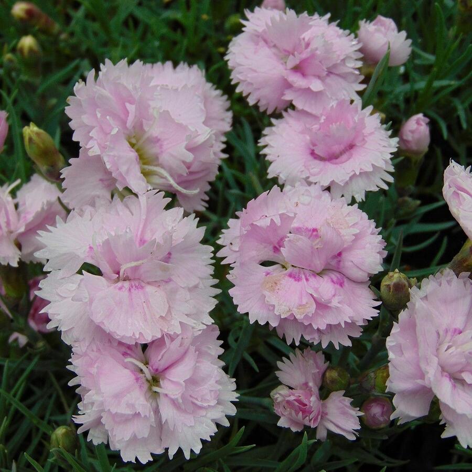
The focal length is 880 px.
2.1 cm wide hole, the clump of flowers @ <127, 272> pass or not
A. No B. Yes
A. No
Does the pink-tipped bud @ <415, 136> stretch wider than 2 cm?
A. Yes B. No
B. No
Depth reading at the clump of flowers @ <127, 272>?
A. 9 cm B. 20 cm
B. 20 cm
